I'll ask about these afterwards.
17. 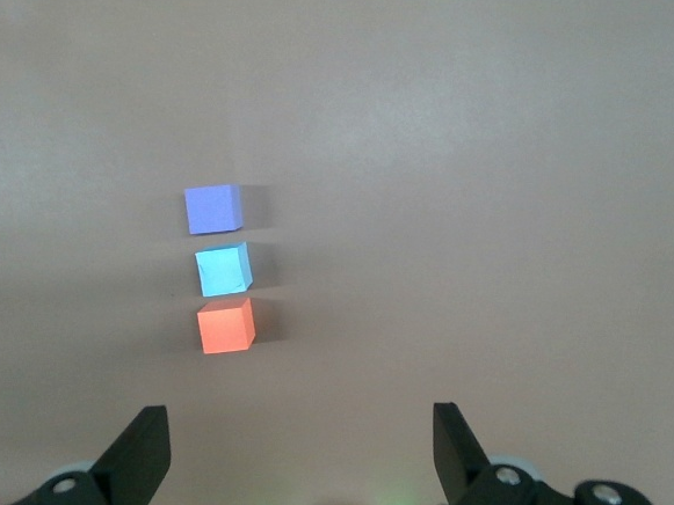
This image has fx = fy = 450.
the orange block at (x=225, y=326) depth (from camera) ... 0.61 m
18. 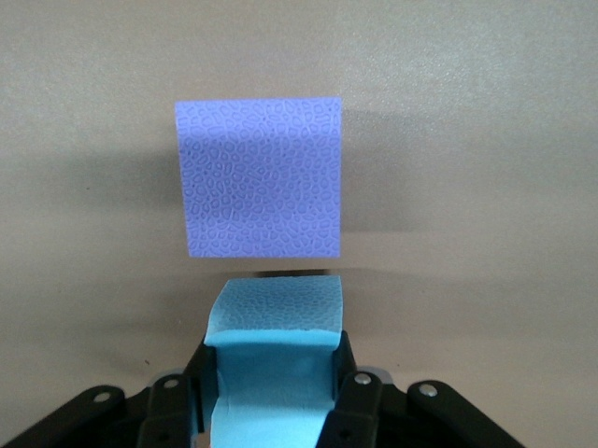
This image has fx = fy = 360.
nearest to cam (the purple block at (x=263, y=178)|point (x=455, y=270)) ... the purple block at (x=263, y=178)
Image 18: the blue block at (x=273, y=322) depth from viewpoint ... 0.14 m
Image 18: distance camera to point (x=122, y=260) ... 0.21 m
